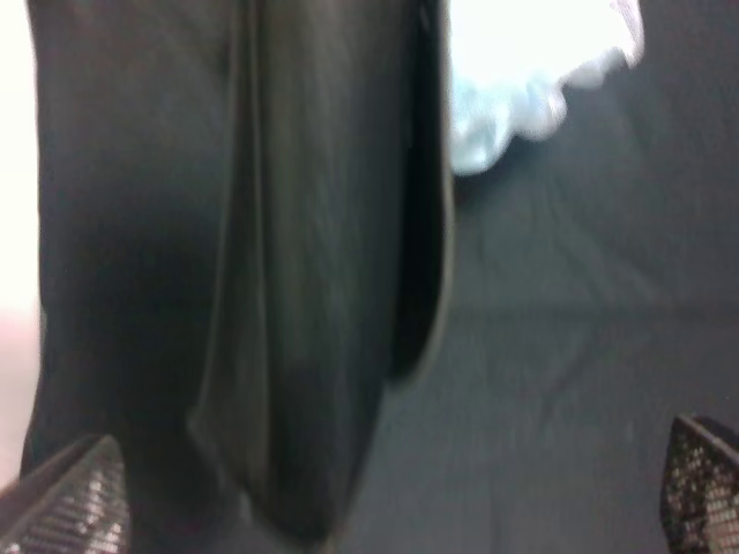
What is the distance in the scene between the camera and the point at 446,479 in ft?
1.195

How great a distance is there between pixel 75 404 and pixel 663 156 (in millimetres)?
319

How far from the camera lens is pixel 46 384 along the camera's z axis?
337 millimetres

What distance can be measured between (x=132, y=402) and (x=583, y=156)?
0.843 ft

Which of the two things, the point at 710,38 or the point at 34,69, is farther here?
the point at 710,38

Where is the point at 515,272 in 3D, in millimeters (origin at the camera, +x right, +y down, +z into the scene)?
(74, -3, 363)

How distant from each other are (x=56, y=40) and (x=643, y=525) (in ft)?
1.254

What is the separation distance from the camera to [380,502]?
0.361 m

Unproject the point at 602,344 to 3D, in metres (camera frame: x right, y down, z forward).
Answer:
(0.121, 0.035, 0.371)

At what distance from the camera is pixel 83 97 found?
1.087 feet

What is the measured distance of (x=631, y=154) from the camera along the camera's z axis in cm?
36.7

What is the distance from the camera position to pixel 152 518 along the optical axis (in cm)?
34.7

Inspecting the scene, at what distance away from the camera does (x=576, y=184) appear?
1.195ft

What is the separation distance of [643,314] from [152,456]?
26.0 cm

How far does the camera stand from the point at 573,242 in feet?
1.199

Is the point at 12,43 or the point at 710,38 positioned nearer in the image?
the point at 12,43

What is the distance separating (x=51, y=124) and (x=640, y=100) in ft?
0.952

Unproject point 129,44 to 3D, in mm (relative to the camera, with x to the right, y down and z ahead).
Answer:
(-113, -110, 333)

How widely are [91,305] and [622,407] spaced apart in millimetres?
274

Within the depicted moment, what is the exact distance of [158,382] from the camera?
13.51 inches
